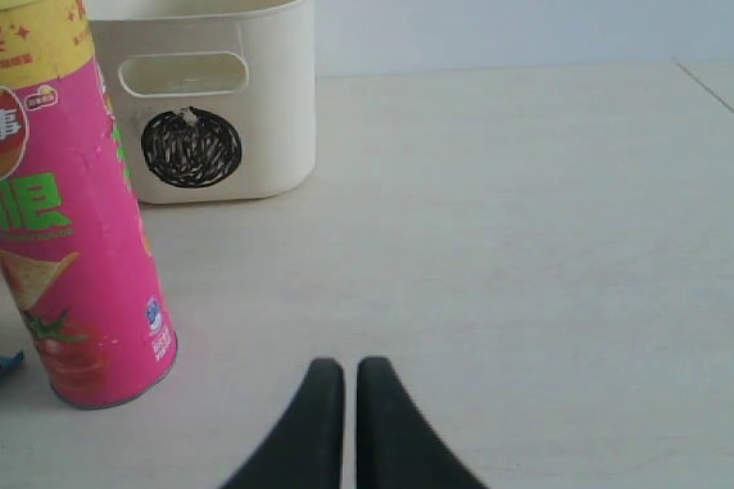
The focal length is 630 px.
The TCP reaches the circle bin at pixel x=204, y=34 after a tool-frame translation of 88 millimetres to the left, 50 millimetres up and 299 millimetres forward.
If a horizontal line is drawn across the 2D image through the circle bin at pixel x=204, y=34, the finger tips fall below it.
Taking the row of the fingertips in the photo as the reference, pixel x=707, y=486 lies below it.
